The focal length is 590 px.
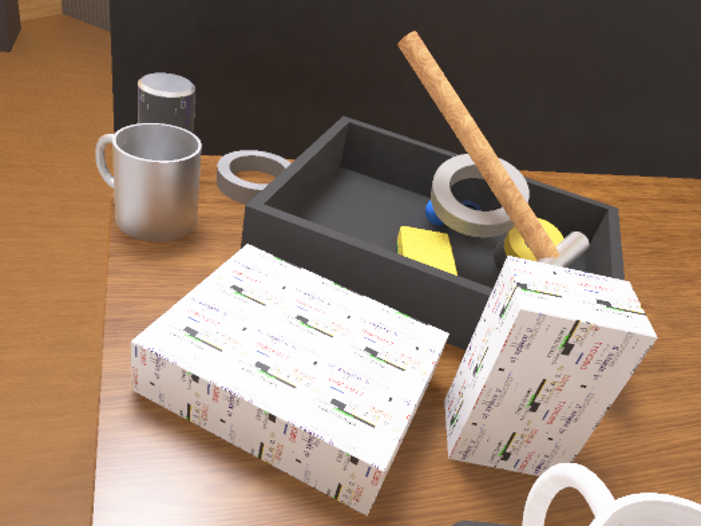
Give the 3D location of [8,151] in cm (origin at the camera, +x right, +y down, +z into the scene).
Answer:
(-139.6, -45.4, 241.8)

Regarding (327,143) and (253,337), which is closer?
(253,337)

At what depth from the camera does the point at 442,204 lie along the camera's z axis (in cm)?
69.1

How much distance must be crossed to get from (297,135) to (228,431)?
30.62 inches

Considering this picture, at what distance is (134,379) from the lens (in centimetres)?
48.2

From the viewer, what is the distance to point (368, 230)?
751 millimetres

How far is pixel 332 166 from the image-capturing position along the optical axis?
2.741ft

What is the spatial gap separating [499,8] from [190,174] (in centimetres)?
74.9

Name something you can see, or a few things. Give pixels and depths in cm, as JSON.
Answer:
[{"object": "mug", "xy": [153, 186], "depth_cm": 61.2}, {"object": "box", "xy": [292, 371], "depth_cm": 46.5}]

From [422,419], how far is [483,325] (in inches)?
4.40

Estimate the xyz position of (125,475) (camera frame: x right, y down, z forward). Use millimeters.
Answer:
(-163, 154, 432)

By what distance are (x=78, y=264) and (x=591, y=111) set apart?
1624 mm

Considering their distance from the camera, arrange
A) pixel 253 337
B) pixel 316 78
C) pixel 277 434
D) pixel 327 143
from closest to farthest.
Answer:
pixel 277 434, pixel 253 337, pixel 327 143, pixel 316 78

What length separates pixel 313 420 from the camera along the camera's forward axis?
16.99 inches

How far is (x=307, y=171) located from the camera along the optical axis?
726 mm

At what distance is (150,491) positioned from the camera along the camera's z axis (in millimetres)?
426

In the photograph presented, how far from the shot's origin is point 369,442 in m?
0.43

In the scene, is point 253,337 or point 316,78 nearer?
point 253,337
